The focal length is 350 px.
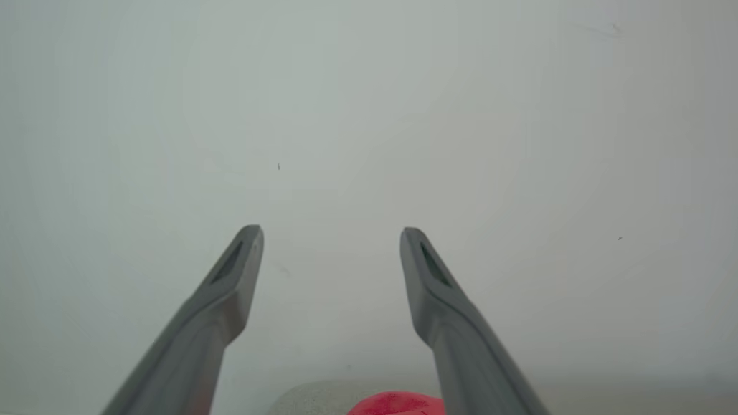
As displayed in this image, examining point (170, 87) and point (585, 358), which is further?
point (585, 358)

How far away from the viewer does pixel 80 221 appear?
1.284ft

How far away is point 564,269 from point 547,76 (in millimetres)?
222

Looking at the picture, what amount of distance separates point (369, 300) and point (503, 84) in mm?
297

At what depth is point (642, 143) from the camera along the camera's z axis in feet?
1.352

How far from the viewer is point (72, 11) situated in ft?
1.165

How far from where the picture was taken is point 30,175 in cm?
37.9

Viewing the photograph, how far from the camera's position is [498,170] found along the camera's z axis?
0.408 metres

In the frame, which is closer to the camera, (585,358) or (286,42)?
(286,42)

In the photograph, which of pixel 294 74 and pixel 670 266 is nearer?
pixel 294 74

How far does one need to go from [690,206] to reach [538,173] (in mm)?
190

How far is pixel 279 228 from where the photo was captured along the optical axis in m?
0.405

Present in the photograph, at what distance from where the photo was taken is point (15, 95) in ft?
1.194

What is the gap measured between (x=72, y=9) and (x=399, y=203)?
43.4cm

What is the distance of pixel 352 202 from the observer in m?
0.405

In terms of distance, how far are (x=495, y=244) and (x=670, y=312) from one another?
25.9cm

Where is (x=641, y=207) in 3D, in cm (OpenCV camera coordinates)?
(31.3, 0.0, 42.3)

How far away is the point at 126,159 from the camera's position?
383 millimetres

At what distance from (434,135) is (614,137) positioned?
202 mm

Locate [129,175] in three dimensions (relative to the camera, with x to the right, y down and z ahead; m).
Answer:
(-0.287, -0.038, 0.386)

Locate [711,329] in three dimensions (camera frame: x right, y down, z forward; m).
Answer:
(0.447, 0.159, 0.468)
